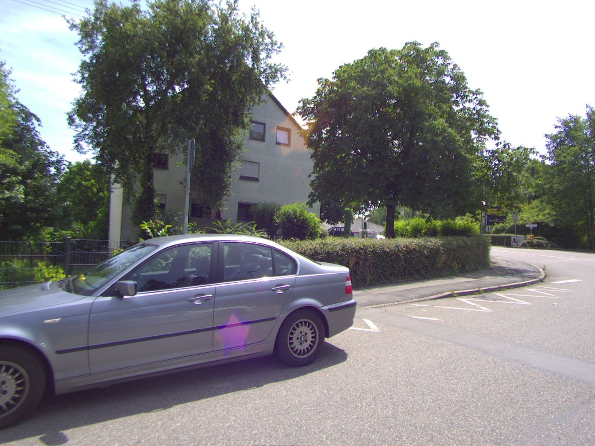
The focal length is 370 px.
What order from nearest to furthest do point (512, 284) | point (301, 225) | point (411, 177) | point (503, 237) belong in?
point (512, 284) → point (411, 177) → point (301, 225) → point (503, 237)

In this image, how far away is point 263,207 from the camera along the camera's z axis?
78.7ft

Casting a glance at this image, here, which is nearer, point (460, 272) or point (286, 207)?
point (460, 272)

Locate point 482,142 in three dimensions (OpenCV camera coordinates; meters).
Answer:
(9.36, -3.94, 19.16)

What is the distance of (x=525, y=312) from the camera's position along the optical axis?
694cm

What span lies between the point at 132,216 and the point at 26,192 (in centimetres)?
733

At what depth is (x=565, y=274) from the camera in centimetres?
1314

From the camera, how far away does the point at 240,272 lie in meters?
4.97

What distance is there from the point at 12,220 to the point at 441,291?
40.0 feet

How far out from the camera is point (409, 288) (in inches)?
354

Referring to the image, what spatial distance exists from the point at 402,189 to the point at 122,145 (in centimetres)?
1171

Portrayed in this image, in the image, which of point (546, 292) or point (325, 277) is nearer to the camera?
point (325, 277)

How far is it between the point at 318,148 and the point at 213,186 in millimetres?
7531

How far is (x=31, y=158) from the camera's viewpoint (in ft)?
35.6

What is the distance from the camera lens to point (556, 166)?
1453 inches

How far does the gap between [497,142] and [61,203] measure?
1517 cm

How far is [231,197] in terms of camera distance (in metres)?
24.3

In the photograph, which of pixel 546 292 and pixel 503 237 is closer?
pixel 546 292

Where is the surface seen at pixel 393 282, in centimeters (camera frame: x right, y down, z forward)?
(249, 149, 967)

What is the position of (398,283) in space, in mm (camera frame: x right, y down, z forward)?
(2600, 1488, 9587)

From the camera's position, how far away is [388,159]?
15417 mm

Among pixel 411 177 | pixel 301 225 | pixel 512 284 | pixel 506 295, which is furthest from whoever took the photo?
pixel 301 225

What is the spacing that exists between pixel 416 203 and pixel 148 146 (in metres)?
12.9
